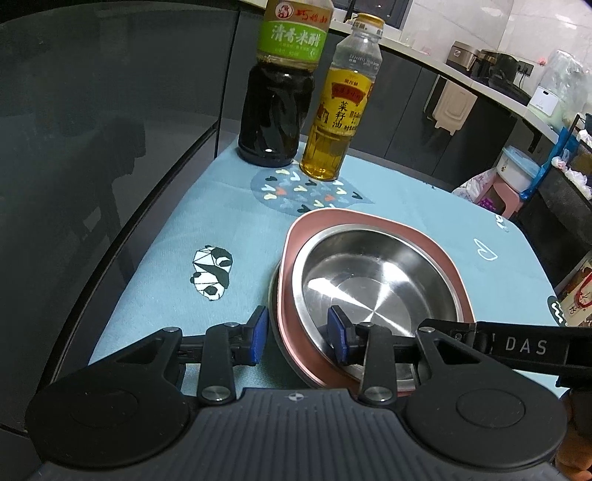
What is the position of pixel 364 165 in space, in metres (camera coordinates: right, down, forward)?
(0.106, -0.127, 0.404)

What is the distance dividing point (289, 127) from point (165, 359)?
0.953 ft

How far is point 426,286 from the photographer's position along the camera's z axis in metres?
0.190

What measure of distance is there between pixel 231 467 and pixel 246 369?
0.428ft

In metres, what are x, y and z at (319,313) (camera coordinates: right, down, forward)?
(0.015, 0.041, 0.172)

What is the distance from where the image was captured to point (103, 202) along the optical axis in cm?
26.8

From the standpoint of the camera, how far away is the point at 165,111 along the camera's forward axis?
35.1 cm

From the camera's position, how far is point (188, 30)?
29.7cm

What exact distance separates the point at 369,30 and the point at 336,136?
132mm

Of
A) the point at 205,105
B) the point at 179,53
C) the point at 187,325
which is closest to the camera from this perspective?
the point at 187,325

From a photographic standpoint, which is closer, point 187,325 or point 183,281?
point 187,325

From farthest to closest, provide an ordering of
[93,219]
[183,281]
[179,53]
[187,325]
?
[179,53], [93,219], [183,281], [187,325]

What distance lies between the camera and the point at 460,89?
1.010 meters

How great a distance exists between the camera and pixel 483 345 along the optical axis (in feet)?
0.342

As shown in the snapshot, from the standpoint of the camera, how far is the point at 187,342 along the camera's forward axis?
0.304ft

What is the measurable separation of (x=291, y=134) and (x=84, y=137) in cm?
23.3

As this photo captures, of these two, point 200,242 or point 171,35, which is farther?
point 171,35

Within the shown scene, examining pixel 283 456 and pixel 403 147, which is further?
pixel 403 147

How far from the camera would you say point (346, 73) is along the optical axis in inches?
9.76

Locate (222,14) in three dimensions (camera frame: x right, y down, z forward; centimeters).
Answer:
(-13.8, -44.6, 37.6)

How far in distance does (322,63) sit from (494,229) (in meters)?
1.169

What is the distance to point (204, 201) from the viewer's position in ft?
0.868

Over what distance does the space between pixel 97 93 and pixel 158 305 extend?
218 millimetres
